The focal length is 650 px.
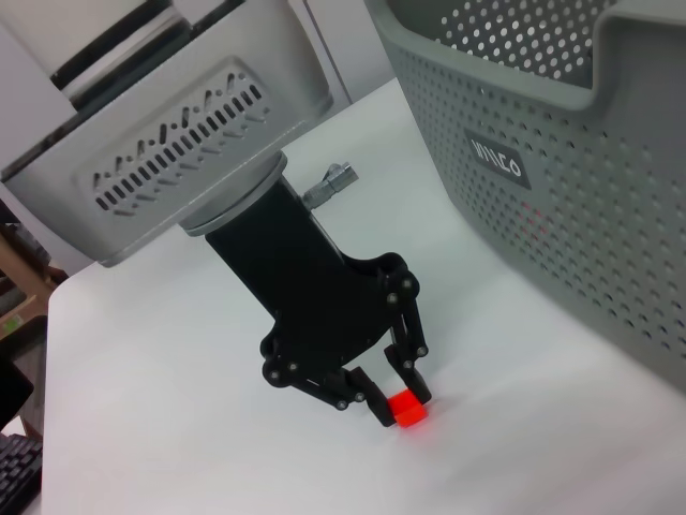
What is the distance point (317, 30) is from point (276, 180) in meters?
0.522

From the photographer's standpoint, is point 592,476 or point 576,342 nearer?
point 592,476

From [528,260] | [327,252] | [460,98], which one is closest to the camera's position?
[327,252]

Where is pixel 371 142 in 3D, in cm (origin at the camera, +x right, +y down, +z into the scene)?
(2.1, -11.6, 63.6)

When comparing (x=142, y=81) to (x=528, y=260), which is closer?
(x=142, y=81)

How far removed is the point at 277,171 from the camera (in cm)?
23.6

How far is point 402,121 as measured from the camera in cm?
63.9

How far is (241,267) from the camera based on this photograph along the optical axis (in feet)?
0.840

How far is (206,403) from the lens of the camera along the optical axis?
43.6 cm

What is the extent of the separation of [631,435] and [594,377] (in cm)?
3.7

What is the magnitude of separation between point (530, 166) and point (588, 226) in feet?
0.122

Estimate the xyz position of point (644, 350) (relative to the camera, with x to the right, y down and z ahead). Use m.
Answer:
(0.132, 0.040, 0.293)

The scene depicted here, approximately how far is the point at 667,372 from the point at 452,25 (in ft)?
0.924

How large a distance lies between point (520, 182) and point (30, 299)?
89.38 inches

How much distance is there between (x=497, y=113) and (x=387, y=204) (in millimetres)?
246

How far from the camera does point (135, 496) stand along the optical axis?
0.399 m

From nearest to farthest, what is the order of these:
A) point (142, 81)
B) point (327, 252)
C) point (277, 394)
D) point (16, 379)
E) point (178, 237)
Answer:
point (142, 81) < point (327, 252) < point (277, 394) < point (178, 237) < point (16, 379)

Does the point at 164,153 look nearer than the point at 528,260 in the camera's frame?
Yes

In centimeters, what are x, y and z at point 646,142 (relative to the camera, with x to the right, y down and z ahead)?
(9.4, -3.7, 20.7)

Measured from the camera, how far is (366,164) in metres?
0.601

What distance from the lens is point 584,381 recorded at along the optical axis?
321 mm

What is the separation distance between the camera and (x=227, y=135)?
7.95 inches

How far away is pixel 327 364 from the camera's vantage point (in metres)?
0.287
